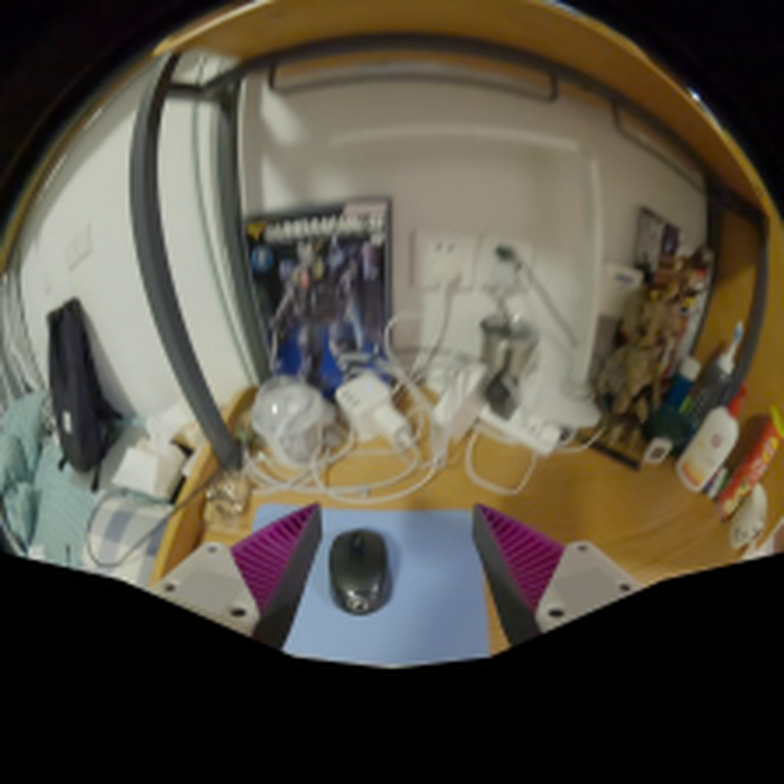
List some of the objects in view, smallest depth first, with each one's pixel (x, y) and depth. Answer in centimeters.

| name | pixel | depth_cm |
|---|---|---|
| blue mouse pad | [435, 610] | 24.5 |
| black computer mouse | [358, 568] | 24.8 |
| clear plastic container | [288, 414] | 35.3 |
| robot model kit box | [320, 278] | 36.1 |
| brown action figure | [631, 376] | 37.1 |
| white power adapter | [460, 400] | 37.4 |
| white power strip | [540, 435] | 37.6 |
| white power adapter | [365, 400] | 41.1 |
| white cable | [432, 344] | 50.1 |

